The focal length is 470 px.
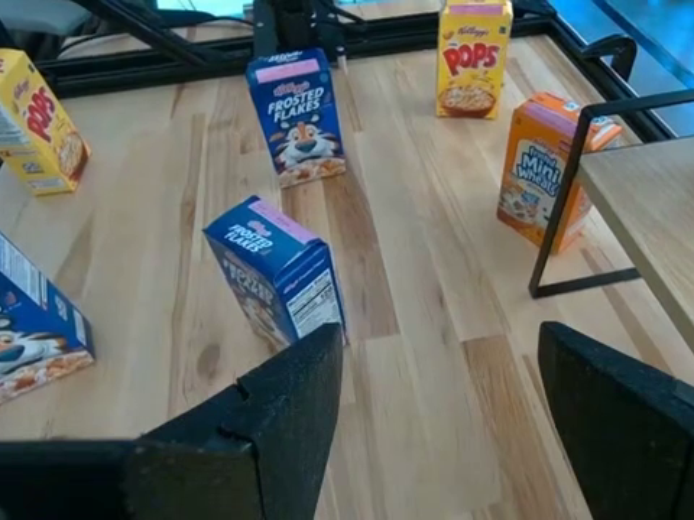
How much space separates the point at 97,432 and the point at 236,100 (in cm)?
43.1

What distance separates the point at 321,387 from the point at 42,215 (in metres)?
0.539

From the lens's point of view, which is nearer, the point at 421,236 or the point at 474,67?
the point at 421,236

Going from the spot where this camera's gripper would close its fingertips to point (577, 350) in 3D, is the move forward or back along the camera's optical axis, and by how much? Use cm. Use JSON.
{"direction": "back", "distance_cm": 2.4}

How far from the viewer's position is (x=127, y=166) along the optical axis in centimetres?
56.5

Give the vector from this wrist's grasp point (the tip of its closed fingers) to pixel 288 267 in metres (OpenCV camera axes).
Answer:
(-0.057, -0.014, 0.171)

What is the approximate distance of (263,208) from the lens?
310mm

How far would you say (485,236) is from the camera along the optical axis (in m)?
0.435

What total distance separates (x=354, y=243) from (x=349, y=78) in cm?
30.1

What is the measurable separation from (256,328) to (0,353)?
0.171 metres

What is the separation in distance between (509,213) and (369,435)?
238 mm

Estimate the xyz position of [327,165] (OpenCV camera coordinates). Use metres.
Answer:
(-0.019, -0.100, 0.501)

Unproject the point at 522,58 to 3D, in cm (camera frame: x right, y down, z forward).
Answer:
(24.8, -28.5, 63.6)

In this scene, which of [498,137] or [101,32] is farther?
[101,32]

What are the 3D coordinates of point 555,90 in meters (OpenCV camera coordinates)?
(0.269, -0.219, 0.576)

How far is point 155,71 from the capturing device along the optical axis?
26.35 inches

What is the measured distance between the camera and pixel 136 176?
54.9 cm

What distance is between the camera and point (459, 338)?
0.370 m

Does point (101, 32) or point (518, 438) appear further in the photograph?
point (101, 32)

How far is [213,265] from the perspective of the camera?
45.2cm

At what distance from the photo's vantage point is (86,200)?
532 millimetres

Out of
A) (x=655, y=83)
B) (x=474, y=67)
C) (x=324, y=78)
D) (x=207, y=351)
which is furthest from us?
(x=655, y=83)

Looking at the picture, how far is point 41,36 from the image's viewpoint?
1.031 meters

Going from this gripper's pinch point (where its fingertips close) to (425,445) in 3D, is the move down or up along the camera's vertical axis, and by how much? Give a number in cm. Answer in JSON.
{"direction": "down", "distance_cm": 11.1}

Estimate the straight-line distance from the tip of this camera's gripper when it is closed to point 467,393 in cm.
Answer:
25.6

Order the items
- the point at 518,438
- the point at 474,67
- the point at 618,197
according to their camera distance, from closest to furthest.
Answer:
the point at 618,197
the point at 518,438
the point at 474,67

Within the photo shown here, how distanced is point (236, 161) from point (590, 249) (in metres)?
0.389
